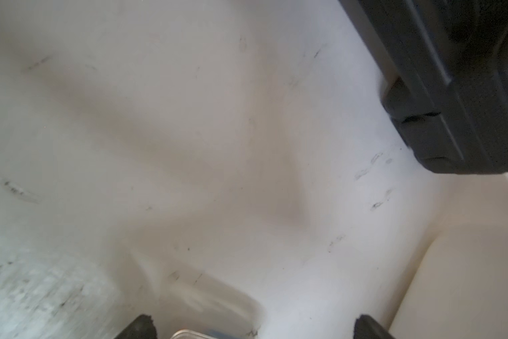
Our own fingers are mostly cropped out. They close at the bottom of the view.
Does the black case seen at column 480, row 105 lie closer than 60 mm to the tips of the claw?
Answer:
nope
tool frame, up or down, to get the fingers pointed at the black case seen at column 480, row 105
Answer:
up
